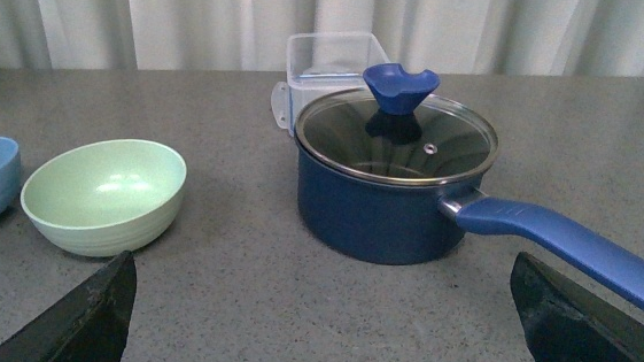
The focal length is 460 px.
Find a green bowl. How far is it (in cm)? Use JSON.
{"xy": [105, 198], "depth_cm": 43.3}
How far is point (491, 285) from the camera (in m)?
0.354
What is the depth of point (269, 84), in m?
0.710
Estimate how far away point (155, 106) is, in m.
0.644
